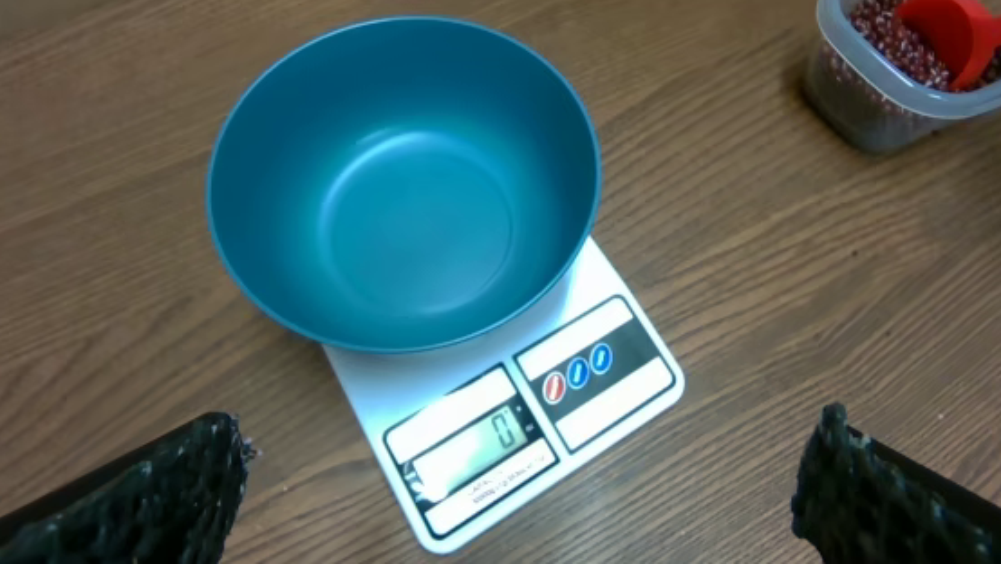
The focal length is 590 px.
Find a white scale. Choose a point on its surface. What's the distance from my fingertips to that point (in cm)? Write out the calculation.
Where the fingertips would meet: at (525, 447), depth ≈ 9.5 cm
White scale: at (490, 411), depth ≈ 28.7 cm
Ahead = object depth - fingertip depth = 28.7 - 9.5 = 19.2 cm
Right of the fingertips ≈ -1.9 cm
Down from the fingertips ≈ 5.0 cm
Total distance = √(ahead² + right² + down²) = √(19.2² + (-1.9)² + 5.0²) = 19.9 cm
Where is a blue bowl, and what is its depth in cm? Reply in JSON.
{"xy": [407, 167], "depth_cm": 32.0}
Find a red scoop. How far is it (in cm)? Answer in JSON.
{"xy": [965, 31], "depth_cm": 33.6}
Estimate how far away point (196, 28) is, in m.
0.415
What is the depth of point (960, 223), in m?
0.369
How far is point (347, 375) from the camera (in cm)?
29.0
